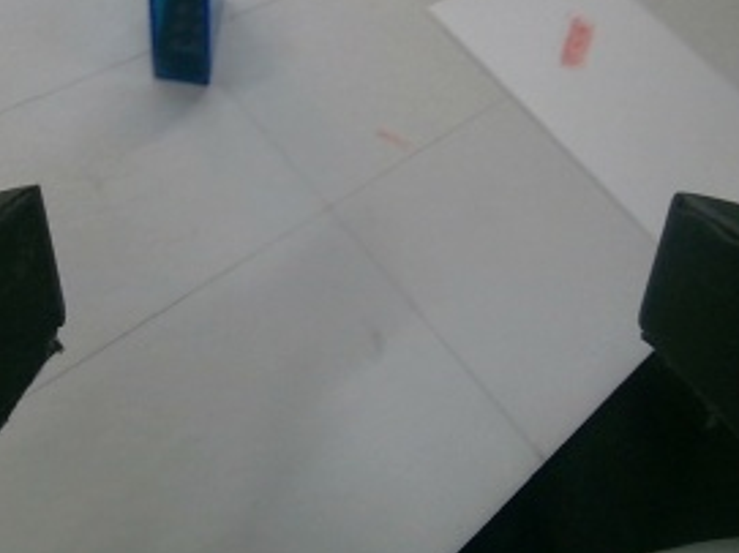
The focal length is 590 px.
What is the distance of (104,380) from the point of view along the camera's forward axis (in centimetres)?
16.3

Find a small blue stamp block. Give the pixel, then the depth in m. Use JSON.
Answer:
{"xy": [184, 4], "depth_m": 0.187}

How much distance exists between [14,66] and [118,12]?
0.150ft

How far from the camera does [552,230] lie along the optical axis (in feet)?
0.749

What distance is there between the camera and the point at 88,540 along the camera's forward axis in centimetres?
14.6

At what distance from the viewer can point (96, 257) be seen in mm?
177

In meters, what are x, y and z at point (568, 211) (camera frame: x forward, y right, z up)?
(0.234, 0.075, 0.025)

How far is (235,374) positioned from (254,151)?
0.082 meters

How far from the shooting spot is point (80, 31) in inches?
8.33

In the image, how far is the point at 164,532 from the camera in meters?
0.152

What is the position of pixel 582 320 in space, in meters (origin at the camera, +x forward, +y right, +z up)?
(0.215, 0.073, -0.015)

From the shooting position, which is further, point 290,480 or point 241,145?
point 241,145

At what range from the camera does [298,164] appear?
0.693 feet

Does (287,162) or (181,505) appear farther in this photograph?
(287,162)

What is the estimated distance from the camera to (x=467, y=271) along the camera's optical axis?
8.30 inches

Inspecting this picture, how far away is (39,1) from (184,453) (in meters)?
0.180

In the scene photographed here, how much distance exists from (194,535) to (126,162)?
0.121 meters

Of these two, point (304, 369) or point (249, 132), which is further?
point (249, 132)
